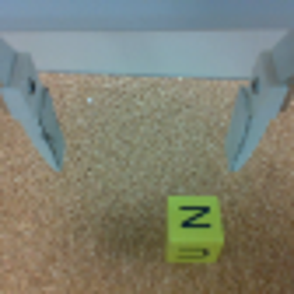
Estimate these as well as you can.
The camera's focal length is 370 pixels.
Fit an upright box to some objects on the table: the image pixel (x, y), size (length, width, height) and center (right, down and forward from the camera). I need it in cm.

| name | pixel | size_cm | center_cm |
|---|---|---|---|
| yellow letter cube | [194, 222] | [3.7, 3.6, 3.3] | [3.2, 5.9, 25.9] |

